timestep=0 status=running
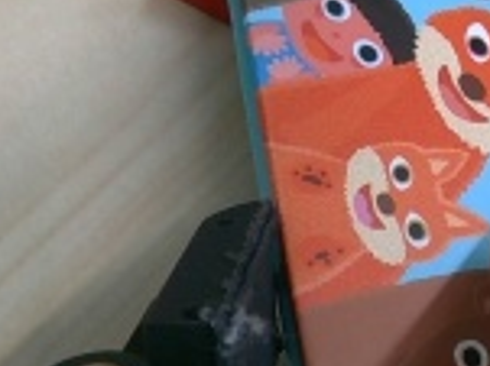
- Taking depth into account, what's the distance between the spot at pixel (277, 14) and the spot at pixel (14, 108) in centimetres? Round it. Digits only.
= 6
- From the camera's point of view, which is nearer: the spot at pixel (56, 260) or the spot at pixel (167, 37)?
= spot at pixel (56, 260)
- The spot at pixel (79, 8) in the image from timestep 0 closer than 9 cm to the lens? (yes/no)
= No
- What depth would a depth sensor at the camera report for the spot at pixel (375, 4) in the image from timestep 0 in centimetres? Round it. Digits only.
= 12
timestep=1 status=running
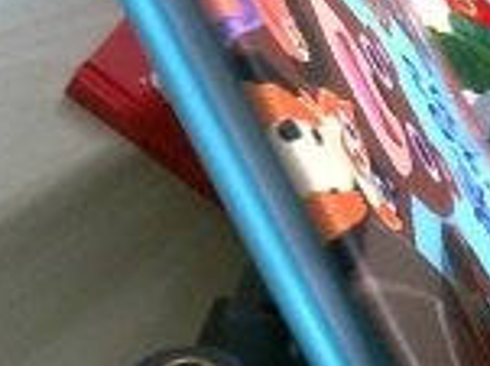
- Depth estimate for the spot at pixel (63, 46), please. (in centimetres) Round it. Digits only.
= 25
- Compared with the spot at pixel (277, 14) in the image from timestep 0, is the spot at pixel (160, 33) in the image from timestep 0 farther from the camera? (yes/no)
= Yes
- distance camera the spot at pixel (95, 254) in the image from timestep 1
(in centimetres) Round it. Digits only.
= 22
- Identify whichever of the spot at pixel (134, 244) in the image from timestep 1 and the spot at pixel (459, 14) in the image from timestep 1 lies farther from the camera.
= spot at pixel (459, 14) in the image from timestep 1
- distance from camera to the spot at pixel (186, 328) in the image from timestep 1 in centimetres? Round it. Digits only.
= 23
